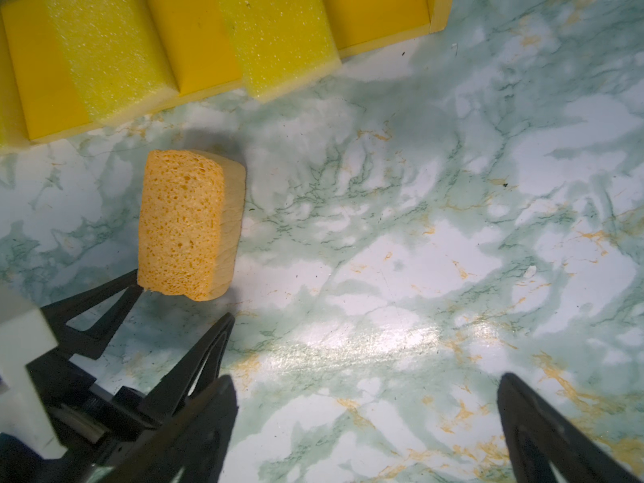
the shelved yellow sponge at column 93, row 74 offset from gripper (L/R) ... Left by 8.0 inches.
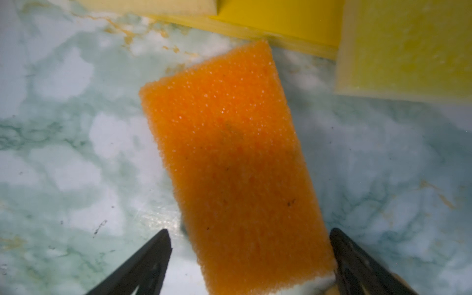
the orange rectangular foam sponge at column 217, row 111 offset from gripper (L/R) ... Left by 0.6 inches.
